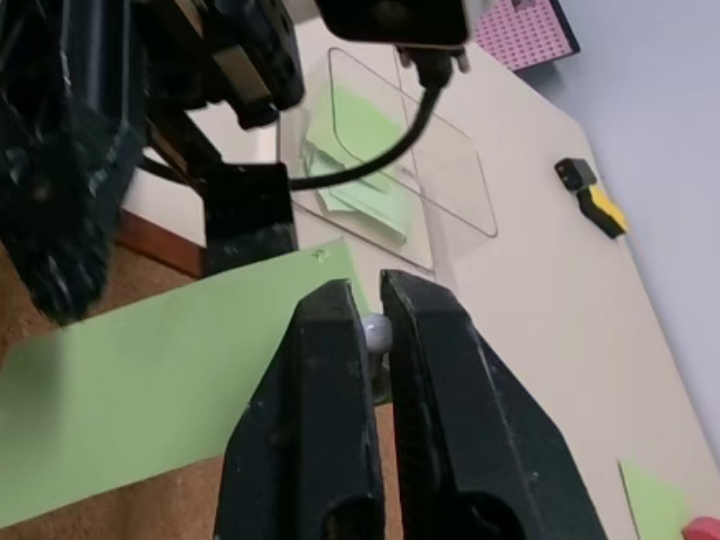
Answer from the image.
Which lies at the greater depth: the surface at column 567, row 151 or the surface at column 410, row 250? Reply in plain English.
Between the surface at column 567, row 151 and the surface at column 410, row 250, the object deeper in the scene is the surface at column 567, row 151.
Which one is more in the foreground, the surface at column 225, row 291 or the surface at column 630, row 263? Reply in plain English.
The nearer to the camera, of the surface at column 225, row 291 and the surface at column 630, row 263, is the surface at column 225, row 291.
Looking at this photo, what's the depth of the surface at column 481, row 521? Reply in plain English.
Seen from the camera, the surface at column 481, row 521 lies at a depth of 0.063 m.
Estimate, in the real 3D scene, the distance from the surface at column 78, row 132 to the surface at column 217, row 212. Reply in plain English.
The actual distance between the surface at column 78, row 132 and the surface at column 217, row 212 is close to 0.100 m.
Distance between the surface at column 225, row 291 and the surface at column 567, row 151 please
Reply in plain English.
distance from the surface at column 225, row 291 to the surface at column 567, row 151 is roughly 0.744 m
